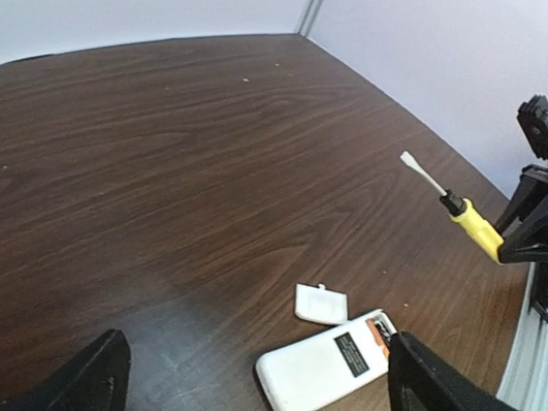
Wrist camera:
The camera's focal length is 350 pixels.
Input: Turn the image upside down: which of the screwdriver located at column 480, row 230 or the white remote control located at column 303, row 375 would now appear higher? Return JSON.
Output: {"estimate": "the white remote control"}
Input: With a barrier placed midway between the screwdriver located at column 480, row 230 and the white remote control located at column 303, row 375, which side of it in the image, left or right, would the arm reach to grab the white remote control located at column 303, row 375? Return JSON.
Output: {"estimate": "left"}
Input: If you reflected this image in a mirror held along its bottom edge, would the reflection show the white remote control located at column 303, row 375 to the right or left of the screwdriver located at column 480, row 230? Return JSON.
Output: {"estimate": "left"}
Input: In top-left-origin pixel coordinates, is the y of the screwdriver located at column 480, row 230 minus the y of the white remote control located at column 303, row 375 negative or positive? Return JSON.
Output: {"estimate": "negative"}
